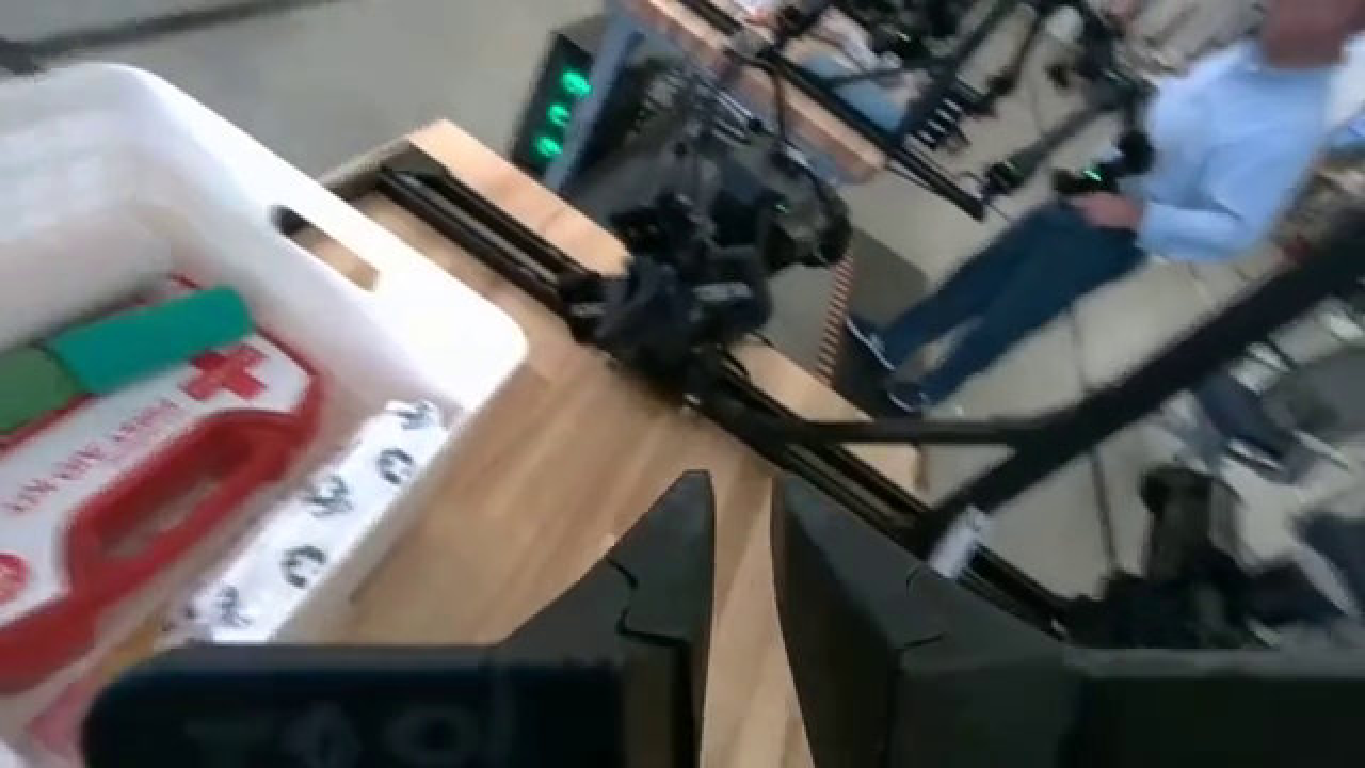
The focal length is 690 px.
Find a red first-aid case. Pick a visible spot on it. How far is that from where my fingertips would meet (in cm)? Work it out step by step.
Where the fingertips would meet: at (751, 511), depth ≈ 11.0 cm
Red first-aid case: at (135, 470), depth ≈ 40.0 cm
Ahead = object depth - fingertip depth = 40.0 - 11.0 = 29.0 cm
Right of the fingertips ≈ -33.3 cm
Down from the fingertips ≈ 2.8 cm
Total distance = sqrt(ahead^2 + right^2 + down^2) = sqrt(29.0^2 + (-33.3)^2 + 2.8^2) = 44.2 cm
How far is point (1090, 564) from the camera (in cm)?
249.3
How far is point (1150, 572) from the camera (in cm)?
78.2
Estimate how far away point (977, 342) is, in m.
2.195
